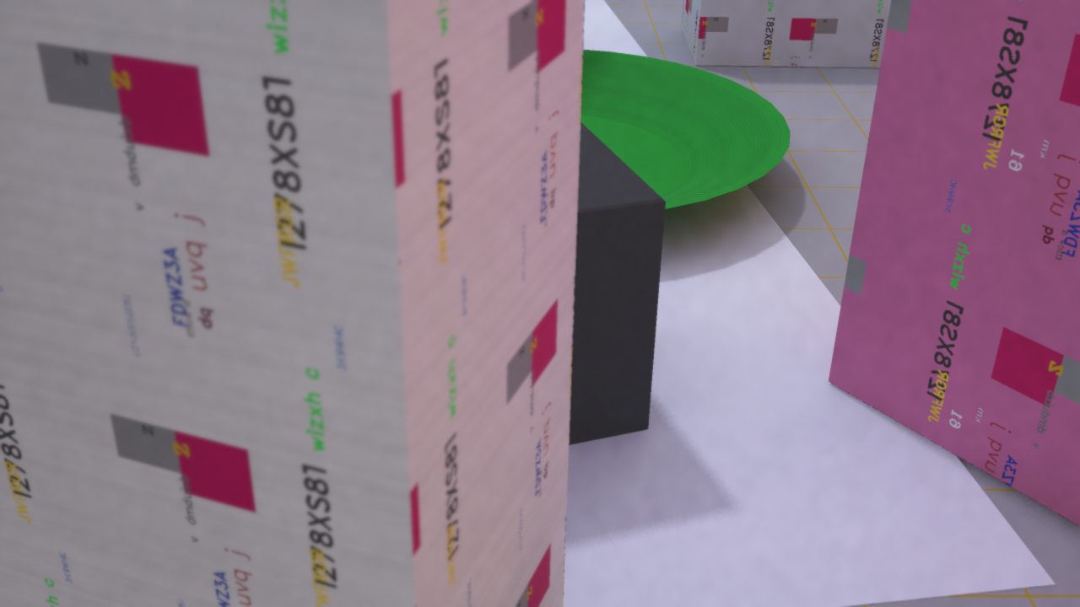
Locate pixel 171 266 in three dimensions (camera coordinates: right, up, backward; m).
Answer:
(-0.047, 0.005, -0.149)

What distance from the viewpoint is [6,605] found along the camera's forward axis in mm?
200

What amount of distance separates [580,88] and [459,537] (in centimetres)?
7.3

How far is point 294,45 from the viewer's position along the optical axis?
127 millimetres

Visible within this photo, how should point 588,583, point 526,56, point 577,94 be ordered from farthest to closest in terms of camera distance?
point 588,583
point 577,94
point 526,56

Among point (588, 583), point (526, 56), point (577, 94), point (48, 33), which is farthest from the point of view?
point (588, 583)

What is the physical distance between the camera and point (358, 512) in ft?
0.517

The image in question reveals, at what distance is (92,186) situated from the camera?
0.148 metres

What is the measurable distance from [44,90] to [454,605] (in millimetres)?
93

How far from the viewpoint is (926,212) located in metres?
0.280

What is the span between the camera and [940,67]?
0.872 feet

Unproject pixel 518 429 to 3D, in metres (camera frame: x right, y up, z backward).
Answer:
(-0.004, -0.021, -0.192)

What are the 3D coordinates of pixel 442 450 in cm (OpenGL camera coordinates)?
(-1.3, -2.0, -16.1)

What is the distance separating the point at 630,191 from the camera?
27.3 centimetres

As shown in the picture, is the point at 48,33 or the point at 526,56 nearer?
the point at 48,33

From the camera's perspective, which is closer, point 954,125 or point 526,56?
point 526,56

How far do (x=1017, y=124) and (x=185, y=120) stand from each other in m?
0.187

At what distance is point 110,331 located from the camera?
0.159 meters

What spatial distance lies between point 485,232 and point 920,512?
0.162 metres

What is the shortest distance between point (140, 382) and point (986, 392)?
202mm

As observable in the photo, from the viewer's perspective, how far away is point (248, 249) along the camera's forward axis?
143 millimetres

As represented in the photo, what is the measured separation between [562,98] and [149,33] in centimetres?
6.7
